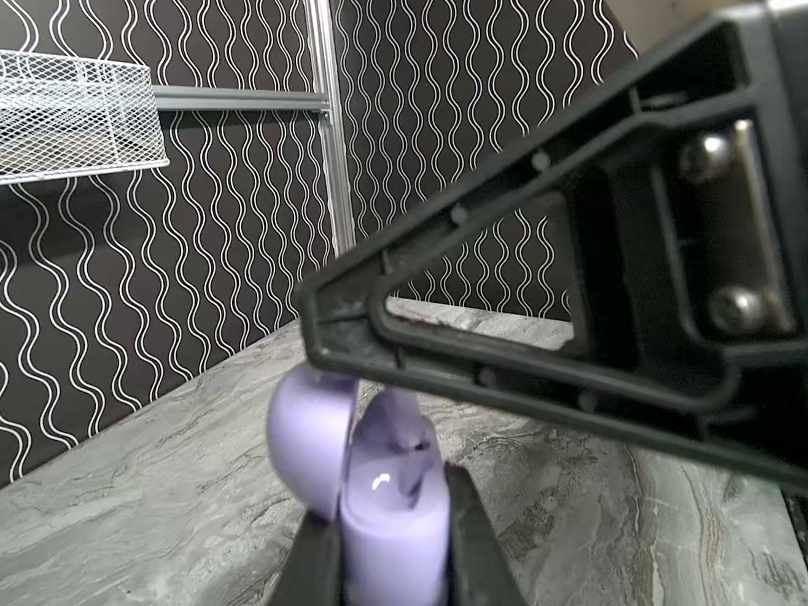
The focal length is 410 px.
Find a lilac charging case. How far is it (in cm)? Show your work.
Position in the image: (372, 482)
Edges: (326, 519), (443, 461)
Apparent size = sqrt((443 - 326)^2 + (519 - 461)^2) = 131 px
True size ≈ 2.2 cm
Distance = focal length * true size / apparent size = 410 * 2.2 / 131 = 6.9 cm
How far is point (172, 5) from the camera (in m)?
0.629
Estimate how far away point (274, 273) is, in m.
0.822
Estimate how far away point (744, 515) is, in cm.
34.7
